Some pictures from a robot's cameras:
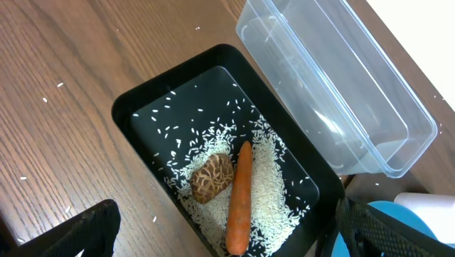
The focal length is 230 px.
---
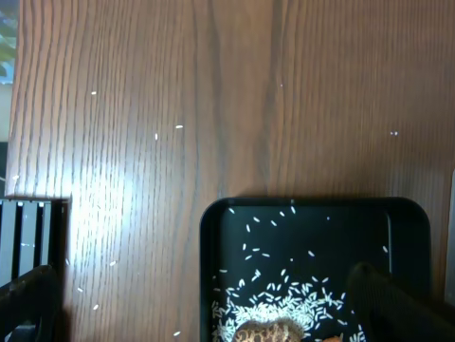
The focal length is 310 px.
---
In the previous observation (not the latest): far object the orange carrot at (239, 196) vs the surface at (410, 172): the surface at (410, 172)
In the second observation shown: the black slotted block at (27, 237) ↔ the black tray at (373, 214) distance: 32.1 cm
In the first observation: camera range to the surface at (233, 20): 38.9 cm
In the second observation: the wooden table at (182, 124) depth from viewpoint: 29.6 cm
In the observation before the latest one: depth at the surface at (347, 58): 37.0 cm
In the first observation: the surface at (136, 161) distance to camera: 27.9 cm
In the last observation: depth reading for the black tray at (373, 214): 29.7 cm
